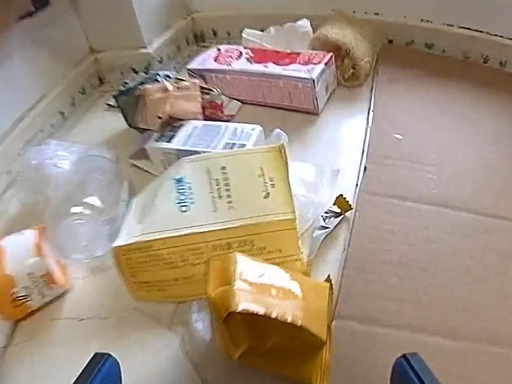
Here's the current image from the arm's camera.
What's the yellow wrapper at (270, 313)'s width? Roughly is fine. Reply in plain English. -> The true width of the yellow wrapper at (270, 313) is 6 cm.
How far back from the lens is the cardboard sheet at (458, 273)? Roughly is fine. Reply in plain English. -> The camera sees the cardboard sheet at (458, 273) at a depth of 21 cm.
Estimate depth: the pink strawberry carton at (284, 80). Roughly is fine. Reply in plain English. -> The pink strawberry carton at (284, 80) lies at roughly 30 cm from the camera.
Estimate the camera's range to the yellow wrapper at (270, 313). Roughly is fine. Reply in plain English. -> The depth of the yellow wrapper at (270, 313) is 18 cm.
